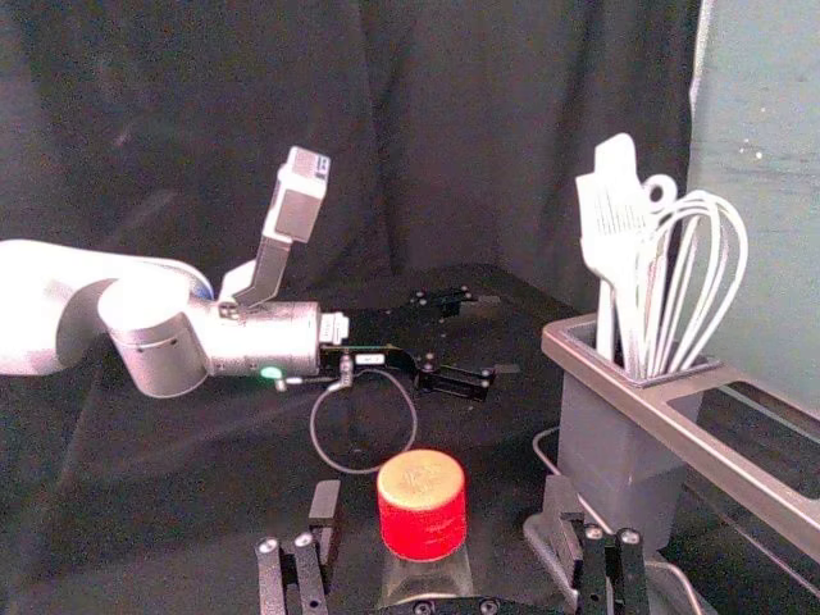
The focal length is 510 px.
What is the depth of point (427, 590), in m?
0.157
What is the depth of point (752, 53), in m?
0.688
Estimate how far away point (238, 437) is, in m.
0.459
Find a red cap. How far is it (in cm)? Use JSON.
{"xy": [422, 505], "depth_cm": 15.4}
